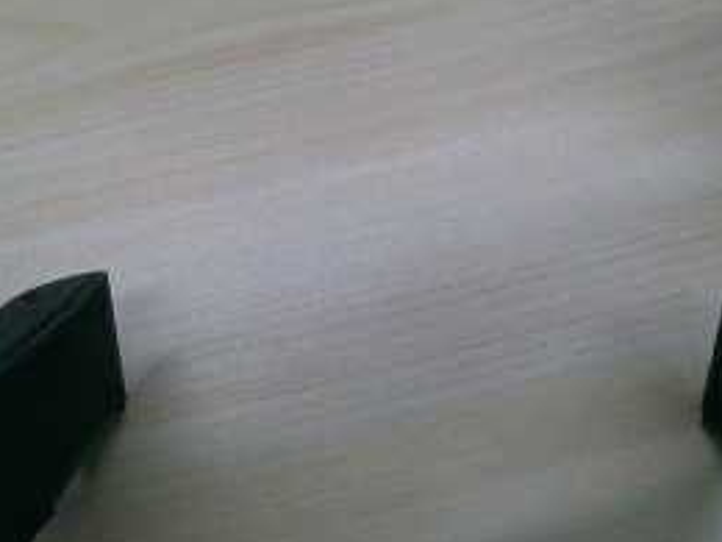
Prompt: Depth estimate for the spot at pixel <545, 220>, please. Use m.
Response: 0.110 m.

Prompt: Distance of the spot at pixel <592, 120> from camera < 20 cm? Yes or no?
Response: Yes.

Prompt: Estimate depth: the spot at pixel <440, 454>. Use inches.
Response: 3.6 in.

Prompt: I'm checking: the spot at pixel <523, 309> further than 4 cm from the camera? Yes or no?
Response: Yes.

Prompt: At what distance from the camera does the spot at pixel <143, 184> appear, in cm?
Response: 11.3 cm.

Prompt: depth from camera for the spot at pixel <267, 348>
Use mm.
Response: 99 mm.

